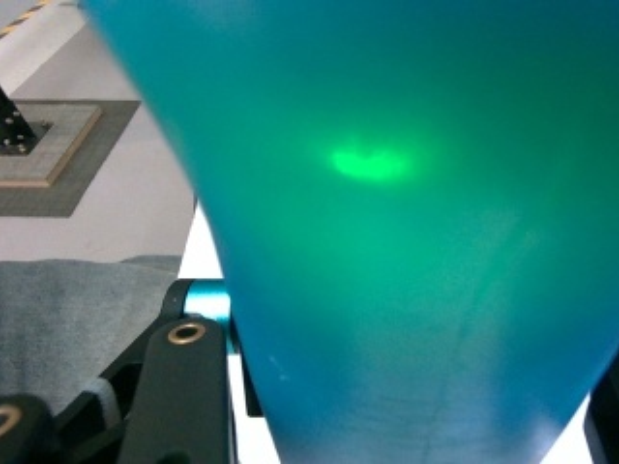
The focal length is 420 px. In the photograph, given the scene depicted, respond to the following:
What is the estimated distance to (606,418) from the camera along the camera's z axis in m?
0.065

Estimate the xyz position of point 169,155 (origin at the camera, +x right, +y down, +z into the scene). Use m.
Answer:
(-0.432, -0.238, 1.346)

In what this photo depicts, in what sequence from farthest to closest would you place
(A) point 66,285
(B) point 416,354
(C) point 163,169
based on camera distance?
(C) point 163,169
(A) point 66,285
(B) point 416,354

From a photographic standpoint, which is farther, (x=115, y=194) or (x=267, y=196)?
(x=115, y=194)

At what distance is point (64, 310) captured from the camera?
0.315 meters

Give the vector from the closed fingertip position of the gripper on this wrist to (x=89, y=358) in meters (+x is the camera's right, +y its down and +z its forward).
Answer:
(-0.169, 0.081, 0.191)

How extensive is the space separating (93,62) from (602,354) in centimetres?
208.9

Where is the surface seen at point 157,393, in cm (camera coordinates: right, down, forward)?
(-2.1, 2.3, 6.1)

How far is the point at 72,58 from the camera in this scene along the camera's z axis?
1.829m

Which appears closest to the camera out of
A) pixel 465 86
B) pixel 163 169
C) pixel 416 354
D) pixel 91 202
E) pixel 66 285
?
pixel 465 86

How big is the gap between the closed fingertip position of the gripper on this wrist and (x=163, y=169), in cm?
129.4

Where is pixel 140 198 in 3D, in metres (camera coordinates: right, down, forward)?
(-0.474, -0.096, 1.229)

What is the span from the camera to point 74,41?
1.944 meters

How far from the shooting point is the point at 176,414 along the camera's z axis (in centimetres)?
5.7

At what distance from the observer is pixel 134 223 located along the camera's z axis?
1.164 meters

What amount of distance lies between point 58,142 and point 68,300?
1.265 metres

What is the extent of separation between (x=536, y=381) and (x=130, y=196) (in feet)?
4.255

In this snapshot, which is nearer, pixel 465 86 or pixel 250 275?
pixel 465 86

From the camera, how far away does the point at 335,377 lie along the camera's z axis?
6.6 cm

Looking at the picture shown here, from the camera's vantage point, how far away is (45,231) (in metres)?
1.164

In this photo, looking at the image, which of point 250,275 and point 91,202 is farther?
point 91,202

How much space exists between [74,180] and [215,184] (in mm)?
1417

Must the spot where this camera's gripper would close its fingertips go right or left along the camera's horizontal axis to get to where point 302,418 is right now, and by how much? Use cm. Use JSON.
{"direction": "left", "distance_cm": 2.0}

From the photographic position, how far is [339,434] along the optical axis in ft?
0.248

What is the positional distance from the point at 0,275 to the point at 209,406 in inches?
14.15

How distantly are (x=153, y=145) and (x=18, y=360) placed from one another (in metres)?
1.190

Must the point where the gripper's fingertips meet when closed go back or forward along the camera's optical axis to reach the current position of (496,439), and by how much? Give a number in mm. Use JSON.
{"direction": "back", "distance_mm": 40}
